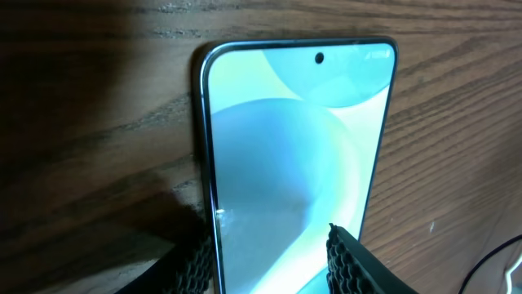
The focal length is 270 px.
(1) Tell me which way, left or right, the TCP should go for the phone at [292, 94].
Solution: Right
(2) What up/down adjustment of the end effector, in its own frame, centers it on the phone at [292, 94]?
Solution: Up: 5.1 centimetres
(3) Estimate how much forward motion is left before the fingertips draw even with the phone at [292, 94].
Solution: Around 0.9 centimetres
